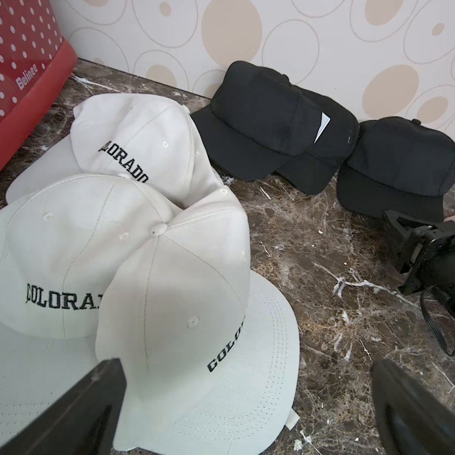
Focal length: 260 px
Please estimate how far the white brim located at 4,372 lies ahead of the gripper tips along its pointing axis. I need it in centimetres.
Something like 7.1 centimetres.
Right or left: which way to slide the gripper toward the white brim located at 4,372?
For the white brim located at 4,372, it's left.
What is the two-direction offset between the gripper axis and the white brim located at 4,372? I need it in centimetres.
Move 19.4 centimetres to the left and 10.2 centimetres down.
